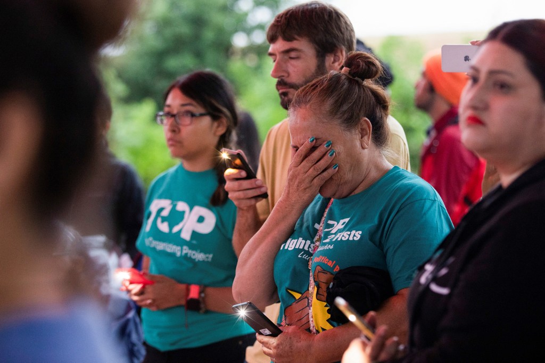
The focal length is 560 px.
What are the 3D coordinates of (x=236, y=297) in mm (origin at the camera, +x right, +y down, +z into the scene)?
(-133, 425, 2037)

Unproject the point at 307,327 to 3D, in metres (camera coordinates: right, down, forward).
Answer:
(0.11, 0.45, 1.72)

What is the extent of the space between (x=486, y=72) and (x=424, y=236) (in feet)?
1.80

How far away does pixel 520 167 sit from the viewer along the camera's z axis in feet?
3.70

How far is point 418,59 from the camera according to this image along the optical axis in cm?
889

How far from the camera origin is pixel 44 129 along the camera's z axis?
759 millimetres

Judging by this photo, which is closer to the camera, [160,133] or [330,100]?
[330,100]

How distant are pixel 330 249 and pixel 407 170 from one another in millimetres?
702

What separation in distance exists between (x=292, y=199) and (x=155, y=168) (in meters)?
7.51

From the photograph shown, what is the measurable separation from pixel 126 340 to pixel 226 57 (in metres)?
10.7

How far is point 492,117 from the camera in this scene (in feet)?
3.64

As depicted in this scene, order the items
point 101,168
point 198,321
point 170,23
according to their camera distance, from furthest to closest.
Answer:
point 170,23
point 198,321
point 101,168

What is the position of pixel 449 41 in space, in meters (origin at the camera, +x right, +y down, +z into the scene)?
(3.07, -2.43, 9.63)

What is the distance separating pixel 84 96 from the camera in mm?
775

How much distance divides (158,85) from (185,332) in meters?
11.1

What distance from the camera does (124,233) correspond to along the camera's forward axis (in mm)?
3646

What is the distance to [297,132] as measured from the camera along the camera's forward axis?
183 centimetres

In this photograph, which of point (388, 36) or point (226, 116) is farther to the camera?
point (388, 36)

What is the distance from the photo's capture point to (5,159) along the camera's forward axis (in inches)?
29.5

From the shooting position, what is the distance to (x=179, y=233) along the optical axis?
2625mm

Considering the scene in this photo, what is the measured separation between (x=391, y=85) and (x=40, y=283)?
747cm

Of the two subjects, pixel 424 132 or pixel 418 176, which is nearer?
pixel 418 176

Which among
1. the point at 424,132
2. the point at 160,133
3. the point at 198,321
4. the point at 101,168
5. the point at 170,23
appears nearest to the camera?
the point at 101,168
